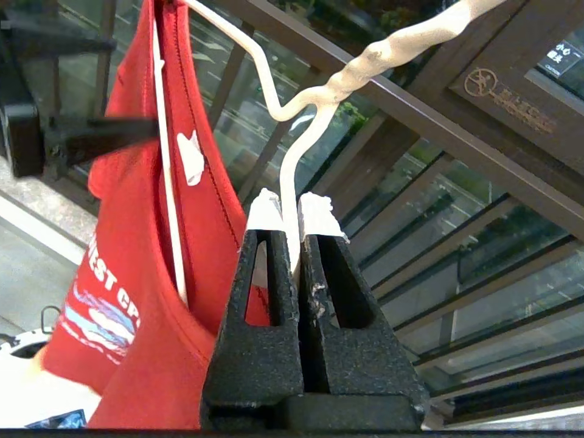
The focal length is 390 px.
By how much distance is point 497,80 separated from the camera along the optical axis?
56.3cm

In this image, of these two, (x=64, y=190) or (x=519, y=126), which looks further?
(x=64, y=190)

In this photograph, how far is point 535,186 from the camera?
0.609 meters

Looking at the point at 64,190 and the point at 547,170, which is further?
the point at 64,190

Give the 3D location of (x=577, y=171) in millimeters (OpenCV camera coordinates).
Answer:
(406, -68, 598)

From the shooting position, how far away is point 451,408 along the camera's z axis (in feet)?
3.708

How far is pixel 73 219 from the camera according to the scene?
105.6 centimetres

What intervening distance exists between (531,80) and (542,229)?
0.267 m

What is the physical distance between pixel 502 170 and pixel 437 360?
2.014 feet

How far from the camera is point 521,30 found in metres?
0.523

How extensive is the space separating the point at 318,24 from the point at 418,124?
0.711ft

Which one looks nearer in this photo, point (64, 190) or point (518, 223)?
point (518, 223)

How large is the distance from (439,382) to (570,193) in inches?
26.36

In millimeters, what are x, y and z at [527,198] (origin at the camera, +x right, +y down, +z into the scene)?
(351, -31, 620)

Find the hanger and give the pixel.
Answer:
(302,146)

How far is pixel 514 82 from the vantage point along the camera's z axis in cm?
55.8

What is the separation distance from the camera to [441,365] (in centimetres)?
104.3

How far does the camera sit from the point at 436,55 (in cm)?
57.4
